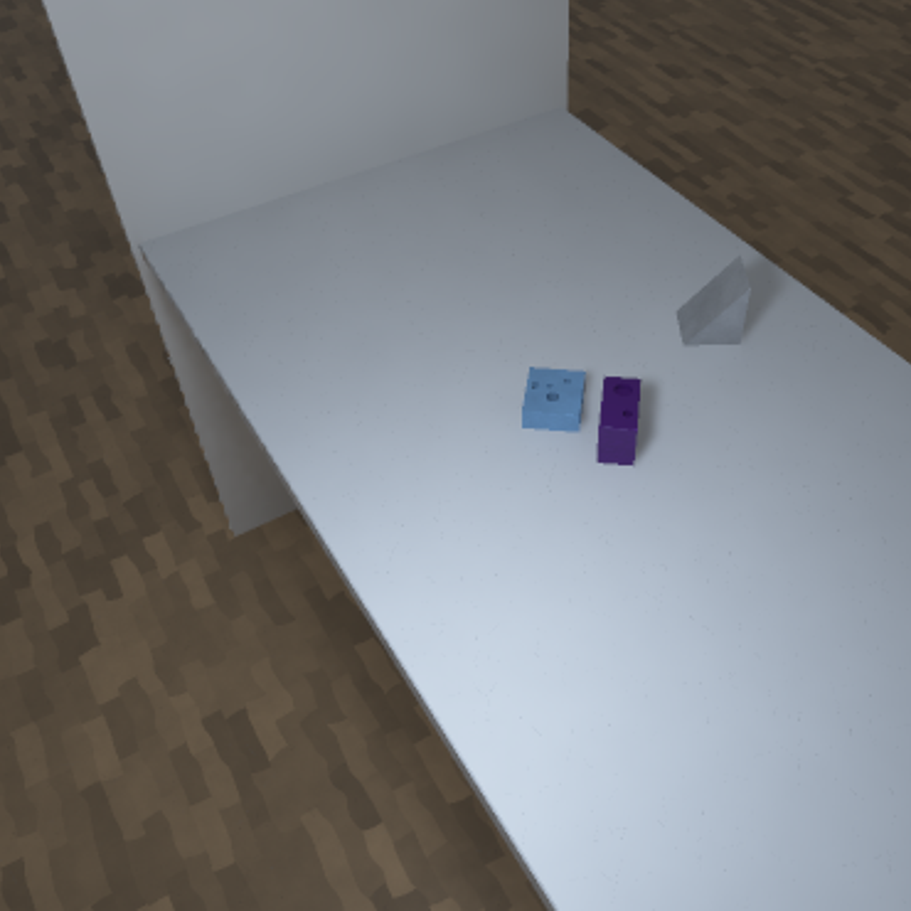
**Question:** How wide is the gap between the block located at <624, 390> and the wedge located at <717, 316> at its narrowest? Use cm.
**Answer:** about 13.9 cm

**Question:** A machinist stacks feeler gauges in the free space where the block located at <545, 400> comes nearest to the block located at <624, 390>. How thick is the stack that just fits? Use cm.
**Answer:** about 2.3 cm

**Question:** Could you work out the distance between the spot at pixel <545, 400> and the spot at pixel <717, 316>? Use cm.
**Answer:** about 24.7 cm

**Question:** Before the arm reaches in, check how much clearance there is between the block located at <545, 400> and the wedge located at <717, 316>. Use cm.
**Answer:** about 14.7 cm

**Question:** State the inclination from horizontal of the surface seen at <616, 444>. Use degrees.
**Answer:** about 90°

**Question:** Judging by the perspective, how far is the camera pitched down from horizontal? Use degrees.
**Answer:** about 47°

